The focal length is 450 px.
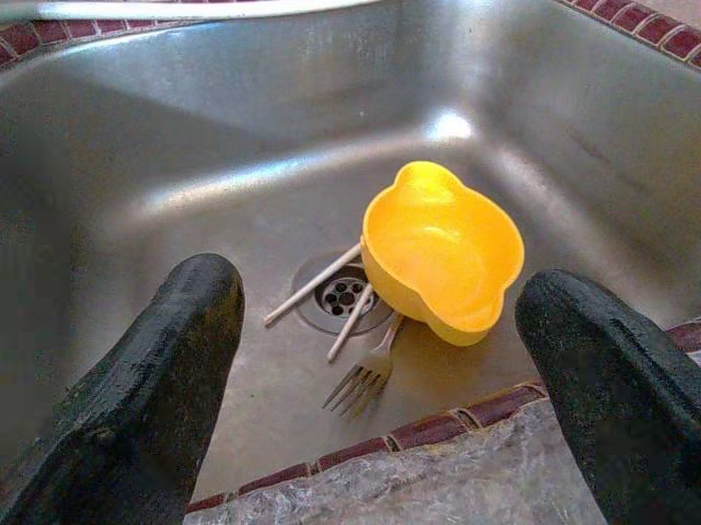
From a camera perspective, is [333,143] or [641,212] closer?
[641,212]

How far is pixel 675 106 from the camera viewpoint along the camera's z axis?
0.253 m

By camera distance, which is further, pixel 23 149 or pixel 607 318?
pixel 23 149

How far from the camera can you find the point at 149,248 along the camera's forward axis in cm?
34.5

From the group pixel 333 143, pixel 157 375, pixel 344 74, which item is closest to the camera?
pixel 157 375

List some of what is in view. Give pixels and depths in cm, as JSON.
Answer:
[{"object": "yellow bowl", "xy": [437, 251], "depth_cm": 29.6}, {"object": "fork", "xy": [368, 372], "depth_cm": 29.0}]

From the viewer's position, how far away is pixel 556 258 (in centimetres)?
33.2

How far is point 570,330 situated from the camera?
0.273 feet

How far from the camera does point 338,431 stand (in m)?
0.267

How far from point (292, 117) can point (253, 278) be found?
0.141 meters

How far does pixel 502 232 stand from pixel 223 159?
0.234m

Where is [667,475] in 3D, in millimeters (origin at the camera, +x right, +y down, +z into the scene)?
(44, 30, 61)

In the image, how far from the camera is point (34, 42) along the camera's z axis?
27.7cm

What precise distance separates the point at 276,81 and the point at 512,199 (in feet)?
0.708

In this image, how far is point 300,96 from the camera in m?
0.358

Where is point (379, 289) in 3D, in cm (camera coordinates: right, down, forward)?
(1.6, 1.7, 27.9)

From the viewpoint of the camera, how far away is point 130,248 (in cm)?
33.9

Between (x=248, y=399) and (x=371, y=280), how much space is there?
0.110 meters
